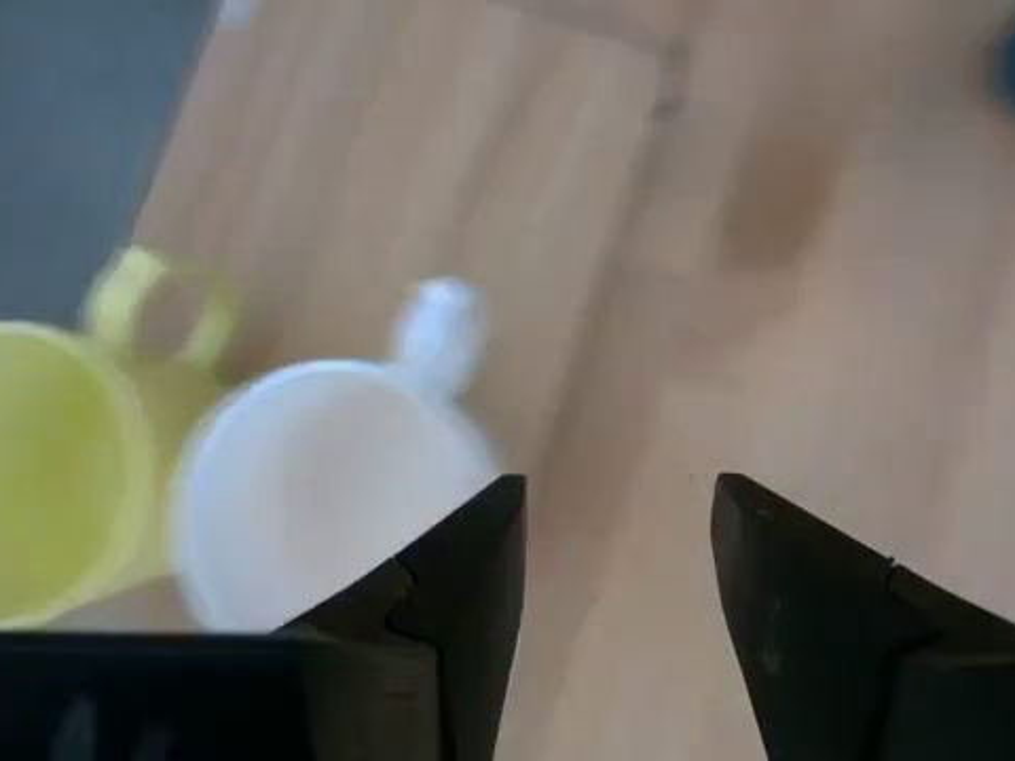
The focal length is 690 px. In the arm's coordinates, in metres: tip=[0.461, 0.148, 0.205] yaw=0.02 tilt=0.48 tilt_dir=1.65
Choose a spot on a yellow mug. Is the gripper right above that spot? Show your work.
Yellow mug: pixel (5, 466)
Spot straight below the gripper: (598, 488)
Error right in the picture ≈ -0.183 m
Error up in the picture ≈ 0.009 m
Picture right, in the arm's axes = (cos(yaw), sin(yaw)) = (cos(0.02), sin(0.02)) = (1.000, 0.020)
Picture up, in the arm's axes = (-sin(yaw), cos(yaw)) = (-0.020, 1.000)
Move = error right * picture right + error up * picture up = -0.183 * (1.000, 0.020) + 0.009 * (-0.020, 1.000) = (-0.183, 0.005) m
Target = tip + move = (0.461, 0.148) + (-0.183, 0.005) = (0.278, 0.153) m
Distance to move = sqrt((-0.183)^2 + 0.005^2) = 0.183 m
Lined up (within 0.02 m)? 0.183 >= 0.02, so no
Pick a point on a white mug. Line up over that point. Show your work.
White mug: pixel (311, 508)
Spot straight below the gripper: (598, 488)
Error right in the picture ≈ -0.082 m
Error up in the picture ≈ -0.003 m
Picture right, in the arm's axes = (cos(yaw), sin(yaw)) = (cos(0.02), sin(0.02)) = (1.000, 0.020)
Picture up, in the arm's axes = (-sin(yaw), cos(yaw)) = (-0.020, 1.000)
Move = error right * picture right + error up * picture up = -0.082 * (1.000, 0.020) + (-0.003) * (-0.020, 1.000) = (-0.082, -0.005) m
Target = tip + move = (0.461, 0.148) + (-0.082, -0.005) = (0.379, 0.143) m
Distance to move = sqrt((-0.082)^2 + (-0.005)^2) = 0.082 m
Lined up before the move (within 0.02 m)? 0.082 >= 0.02, so no
